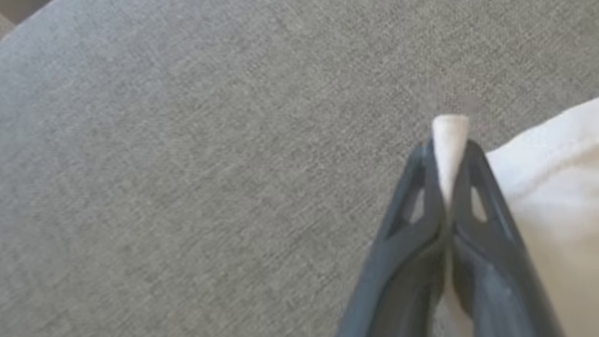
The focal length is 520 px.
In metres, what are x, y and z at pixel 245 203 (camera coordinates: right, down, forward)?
(-0.013, 0.008, 0.141)

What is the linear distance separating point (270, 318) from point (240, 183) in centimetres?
3.3

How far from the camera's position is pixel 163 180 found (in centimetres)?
15.1

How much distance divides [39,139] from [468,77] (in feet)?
0.405

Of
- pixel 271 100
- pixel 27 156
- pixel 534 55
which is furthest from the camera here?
pixel 27 156

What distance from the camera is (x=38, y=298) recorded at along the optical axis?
0.154 m

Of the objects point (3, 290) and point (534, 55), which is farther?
point (3, 290)

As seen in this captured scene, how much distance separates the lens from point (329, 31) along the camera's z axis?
0.480 ft

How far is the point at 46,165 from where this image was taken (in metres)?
0.168

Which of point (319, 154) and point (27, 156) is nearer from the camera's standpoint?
point (319, 154)

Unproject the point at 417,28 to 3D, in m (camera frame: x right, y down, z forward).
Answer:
(0.031, -0.038, 0.137)

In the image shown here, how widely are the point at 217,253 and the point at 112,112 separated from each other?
0.180ft

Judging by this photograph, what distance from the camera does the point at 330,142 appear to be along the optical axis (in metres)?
0.137

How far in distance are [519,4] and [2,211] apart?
5.95 inches

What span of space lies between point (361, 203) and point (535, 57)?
5.8cm

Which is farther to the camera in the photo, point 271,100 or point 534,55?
point 271,100

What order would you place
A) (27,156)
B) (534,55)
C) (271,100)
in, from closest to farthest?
(534,55) → (271,100) → (27,156)

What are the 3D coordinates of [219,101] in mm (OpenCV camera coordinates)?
(-21, -19, 152)

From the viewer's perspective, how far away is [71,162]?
0.164 metres

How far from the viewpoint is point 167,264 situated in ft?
0.474

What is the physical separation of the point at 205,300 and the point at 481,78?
0.085 m

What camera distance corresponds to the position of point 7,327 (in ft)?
0.509

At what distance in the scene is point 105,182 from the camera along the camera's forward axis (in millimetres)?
157
